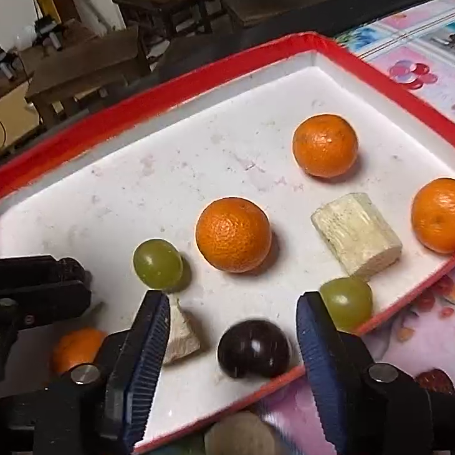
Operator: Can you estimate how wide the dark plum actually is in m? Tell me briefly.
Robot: Looks like 0.030 meters.
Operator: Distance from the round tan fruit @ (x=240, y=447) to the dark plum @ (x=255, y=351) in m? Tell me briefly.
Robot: About 0.039 meters apart.
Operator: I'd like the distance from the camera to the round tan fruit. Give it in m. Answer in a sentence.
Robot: The round tan fruit sits about 0.117 meters away.
